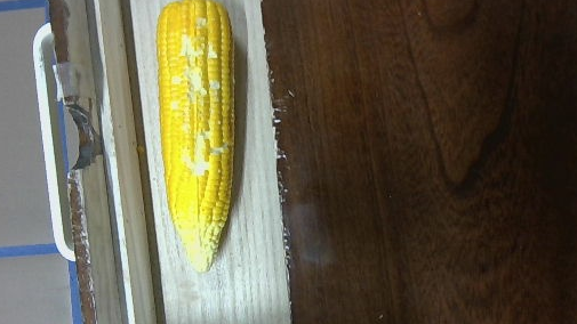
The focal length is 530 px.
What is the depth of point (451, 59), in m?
0.295
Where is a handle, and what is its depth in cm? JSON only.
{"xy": [42, 47], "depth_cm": 36.4}
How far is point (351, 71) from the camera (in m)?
0.296
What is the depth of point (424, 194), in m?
0.296
